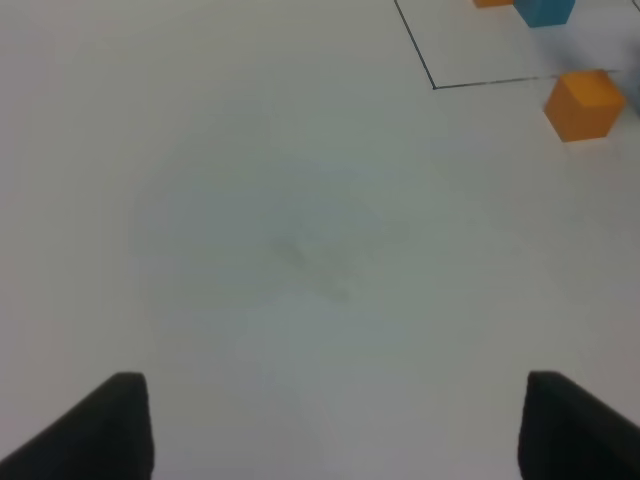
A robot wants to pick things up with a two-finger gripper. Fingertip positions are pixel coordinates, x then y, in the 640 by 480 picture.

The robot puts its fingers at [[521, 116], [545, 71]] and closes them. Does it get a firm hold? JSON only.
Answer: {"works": false, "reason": "slips"}

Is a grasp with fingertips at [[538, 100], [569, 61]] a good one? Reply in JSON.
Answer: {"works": false, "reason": "slips"}

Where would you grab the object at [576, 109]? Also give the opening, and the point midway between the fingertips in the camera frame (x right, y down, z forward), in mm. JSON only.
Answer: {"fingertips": [[539, 117], [624, 118]], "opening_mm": 84, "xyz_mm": [252, -96, 476]}

